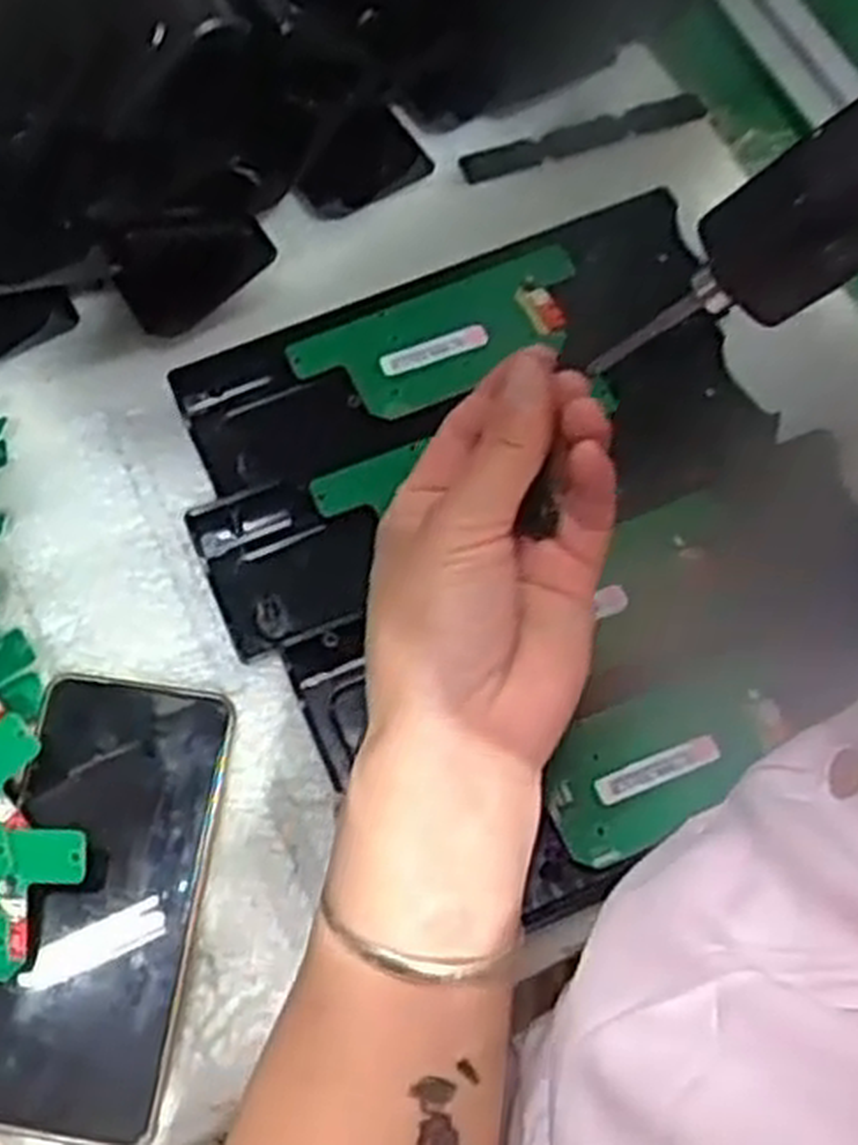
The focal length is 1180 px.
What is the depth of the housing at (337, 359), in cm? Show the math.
Opposite edges: (196, 446), (695, 258)
Actual span ≈ 24.1 cm
Apparent span = √((695 − 196)² + (446 − 258)²) = 533 px
Distance = focal length × actual span ÷ apparent span = 1180 × 24.1 ÷ 533 = 53.4 cm
